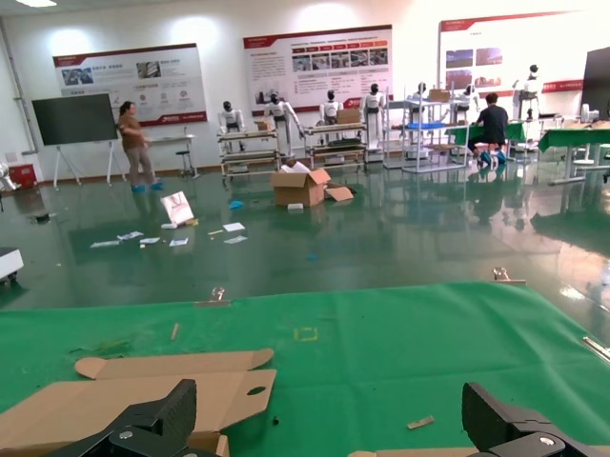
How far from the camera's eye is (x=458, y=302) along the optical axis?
684 mm

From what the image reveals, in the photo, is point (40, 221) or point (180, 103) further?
point (180, 103)

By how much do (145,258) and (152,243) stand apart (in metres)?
0.379

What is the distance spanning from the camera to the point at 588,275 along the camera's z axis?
97.97 inches

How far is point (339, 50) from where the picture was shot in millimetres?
6301

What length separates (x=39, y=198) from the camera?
18.545ft

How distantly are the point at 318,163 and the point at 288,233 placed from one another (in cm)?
324.1

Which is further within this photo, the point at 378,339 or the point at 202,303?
the point at 202,303

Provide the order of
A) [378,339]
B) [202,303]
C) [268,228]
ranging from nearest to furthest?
[378,339]
[202,303]
[268,228]

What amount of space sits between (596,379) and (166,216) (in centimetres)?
439.9

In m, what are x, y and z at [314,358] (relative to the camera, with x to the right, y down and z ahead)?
(0.010, 0.192, 0.562)

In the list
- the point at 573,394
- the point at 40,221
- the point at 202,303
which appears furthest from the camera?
the point at 40,221

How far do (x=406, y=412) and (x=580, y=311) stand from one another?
2.182 metres

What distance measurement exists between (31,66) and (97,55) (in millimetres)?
1045

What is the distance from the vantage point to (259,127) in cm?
615.9

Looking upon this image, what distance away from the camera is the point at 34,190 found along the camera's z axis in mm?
6290

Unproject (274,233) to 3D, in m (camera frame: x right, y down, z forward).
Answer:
(-0.308, 0.027, 3.601)

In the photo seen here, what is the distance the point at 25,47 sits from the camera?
5877mm

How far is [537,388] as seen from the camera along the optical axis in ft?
1.525

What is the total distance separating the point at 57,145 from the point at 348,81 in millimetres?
5037

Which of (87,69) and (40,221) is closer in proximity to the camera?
(40,221)

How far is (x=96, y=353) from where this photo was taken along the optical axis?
0.612m

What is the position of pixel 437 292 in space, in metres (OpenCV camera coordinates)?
(0.253, 0.121, 0.727)
